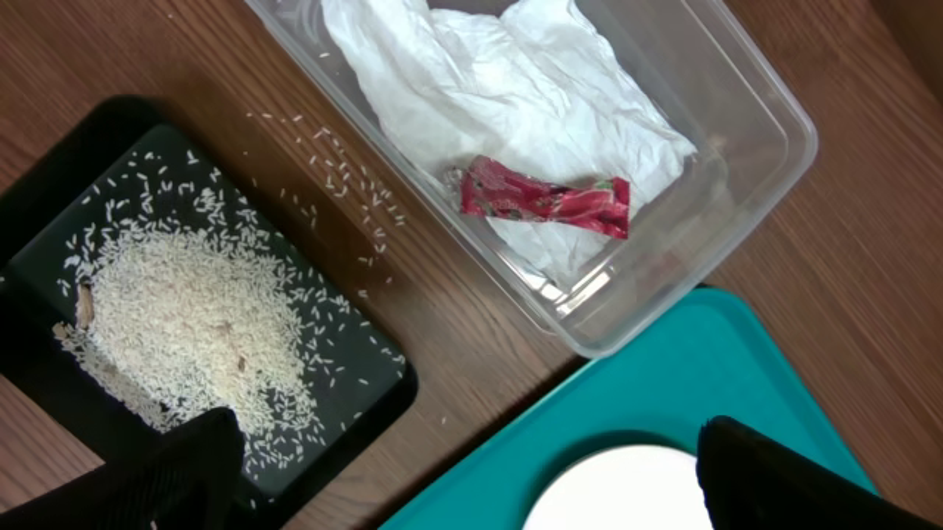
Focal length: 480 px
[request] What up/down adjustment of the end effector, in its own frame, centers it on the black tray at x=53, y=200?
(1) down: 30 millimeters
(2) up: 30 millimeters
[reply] (1) down: 30 millimeters
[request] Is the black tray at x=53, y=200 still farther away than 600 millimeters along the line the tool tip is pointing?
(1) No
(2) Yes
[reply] (1) No
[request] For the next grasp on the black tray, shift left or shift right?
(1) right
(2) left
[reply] (2) left
